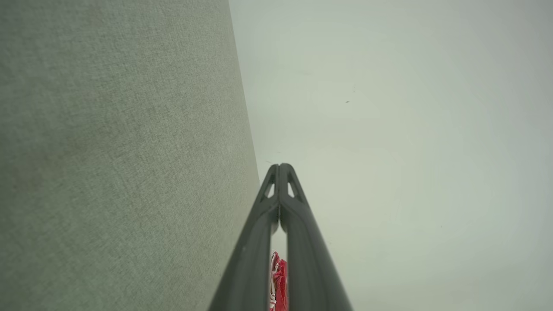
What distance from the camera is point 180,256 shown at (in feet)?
0.683

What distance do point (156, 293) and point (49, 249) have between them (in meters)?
0.099

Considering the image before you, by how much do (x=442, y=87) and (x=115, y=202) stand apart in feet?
2.011

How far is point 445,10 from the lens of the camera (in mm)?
398

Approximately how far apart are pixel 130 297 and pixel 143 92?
0.164 m

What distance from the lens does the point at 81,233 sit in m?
0.121

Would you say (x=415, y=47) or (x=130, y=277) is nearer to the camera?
(x=130, y=277)

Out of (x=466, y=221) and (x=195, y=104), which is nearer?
(x=195, y=104)

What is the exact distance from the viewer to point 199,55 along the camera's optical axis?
265mm

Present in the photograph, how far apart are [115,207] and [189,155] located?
0.099 m

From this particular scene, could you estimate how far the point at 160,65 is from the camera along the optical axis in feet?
0.639

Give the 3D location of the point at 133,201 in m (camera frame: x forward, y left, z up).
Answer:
(0.160, 0.113, -0.029)

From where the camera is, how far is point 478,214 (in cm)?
56.3

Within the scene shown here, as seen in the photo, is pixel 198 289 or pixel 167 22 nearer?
pixel 167 22

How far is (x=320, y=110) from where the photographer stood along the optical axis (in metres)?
0.519

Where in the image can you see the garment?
[278,284]

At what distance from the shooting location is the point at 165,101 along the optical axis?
0.199m

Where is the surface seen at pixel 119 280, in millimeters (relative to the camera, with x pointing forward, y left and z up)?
(143, 113, -84)
